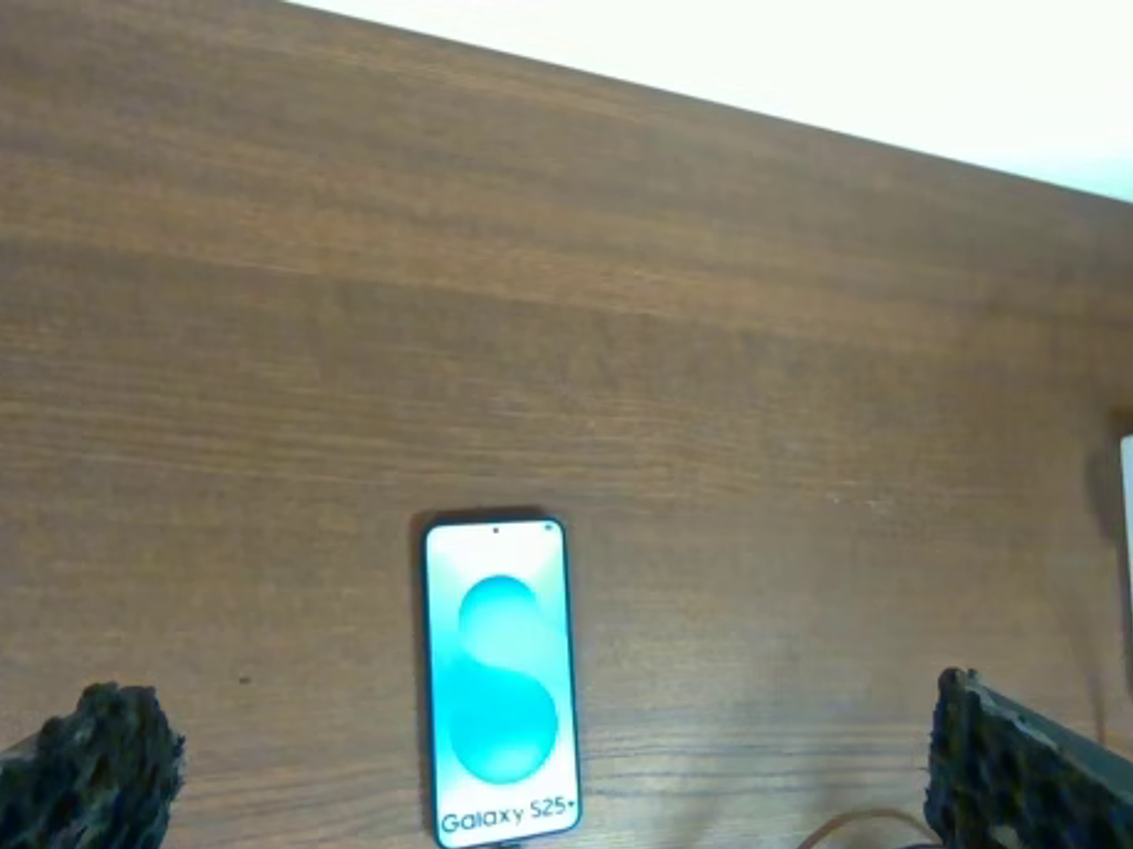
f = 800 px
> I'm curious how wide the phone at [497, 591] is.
7.5 cm
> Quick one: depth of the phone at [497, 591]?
40.9 cm
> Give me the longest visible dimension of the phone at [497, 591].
15.8 cm
